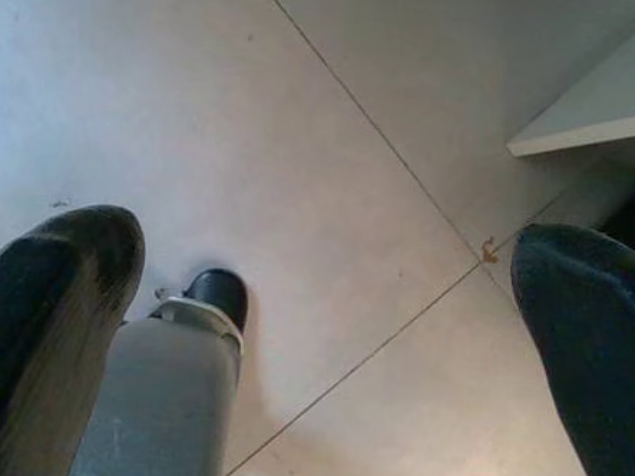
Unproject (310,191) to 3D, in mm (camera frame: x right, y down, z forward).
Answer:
(-8, -52, 641)

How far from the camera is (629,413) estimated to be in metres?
0.074

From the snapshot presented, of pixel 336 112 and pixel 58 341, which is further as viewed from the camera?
pixel 336 112

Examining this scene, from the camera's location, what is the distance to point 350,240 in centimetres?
65.2

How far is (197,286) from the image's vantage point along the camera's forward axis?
2.017ft

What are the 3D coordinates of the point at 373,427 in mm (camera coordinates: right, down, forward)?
(62, 211, 673)

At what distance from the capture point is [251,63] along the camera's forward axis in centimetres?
61.9

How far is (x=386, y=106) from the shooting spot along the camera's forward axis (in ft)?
2.120

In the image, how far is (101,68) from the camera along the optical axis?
1.956 feet

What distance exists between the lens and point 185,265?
62.7 centimetres

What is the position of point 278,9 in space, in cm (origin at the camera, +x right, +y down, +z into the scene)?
(-4.2, -25.2, 61.9)

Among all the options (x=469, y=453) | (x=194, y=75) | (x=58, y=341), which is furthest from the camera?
(x=469, y=453)

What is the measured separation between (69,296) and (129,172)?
574 millimetres

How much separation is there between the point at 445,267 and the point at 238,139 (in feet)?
0.897

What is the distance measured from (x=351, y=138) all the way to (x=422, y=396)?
302mm

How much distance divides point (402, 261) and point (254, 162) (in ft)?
0.654

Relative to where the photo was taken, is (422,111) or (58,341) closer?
(58,341)

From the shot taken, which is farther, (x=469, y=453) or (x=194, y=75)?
(x=469, y=453)

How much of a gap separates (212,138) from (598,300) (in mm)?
574

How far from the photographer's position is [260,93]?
2.045 ft

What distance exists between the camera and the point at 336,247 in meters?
0.650

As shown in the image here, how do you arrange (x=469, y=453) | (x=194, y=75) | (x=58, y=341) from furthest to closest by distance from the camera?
(x=469, y=453) → (x=194, y=75) → (x=58, y=341)

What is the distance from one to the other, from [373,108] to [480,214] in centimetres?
17.3
